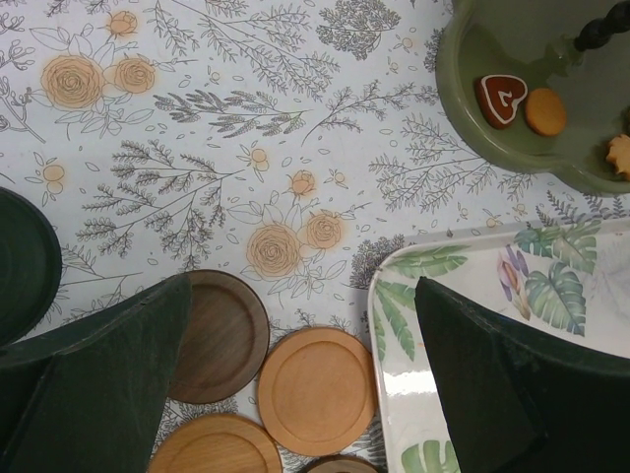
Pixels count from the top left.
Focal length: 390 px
Question: Tell me the move, in the camera's own directions (left/right, up/down, forward/back), that brings the star-shaped orange biscuit at column 617, row 157 to where the brown coaster at column 226, row 339 is.
Answer: left: 331 mm / down: 142 mm / back: 74 mm

Question: Assuming the tray at column 558, row 280 does not move, does the gripper need to slide leftward to line up with it?
Answer: no

Question: Please state whether the star-shaped orange biscuit is down or up from the tray at column 558, row 280 in the image frame.
Answer: up

Question: Does moving the gripper forward 300 mm result in the fingertips stopping short of the tray at column 558, row 280?
Answer: no

